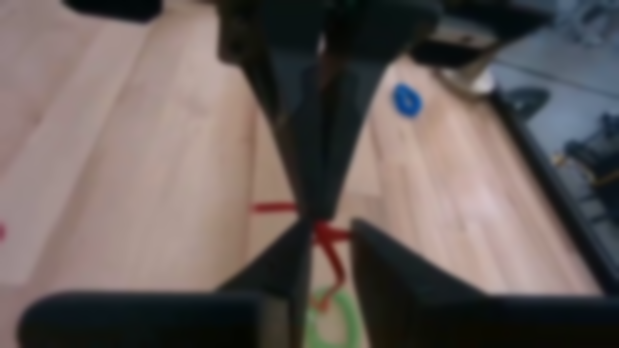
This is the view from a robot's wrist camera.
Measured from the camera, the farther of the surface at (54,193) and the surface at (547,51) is the surface at (547,51).
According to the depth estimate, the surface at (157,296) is 3.5 cm from the camera.
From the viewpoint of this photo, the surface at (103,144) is 27.0 cm away.
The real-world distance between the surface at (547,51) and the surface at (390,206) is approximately 422.2 cm.
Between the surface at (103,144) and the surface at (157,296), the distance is 28.7 cm.
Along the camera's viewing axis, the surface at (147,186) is 25.9 cm out.
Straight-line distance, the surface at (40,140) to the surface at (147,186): 9.5 cm.
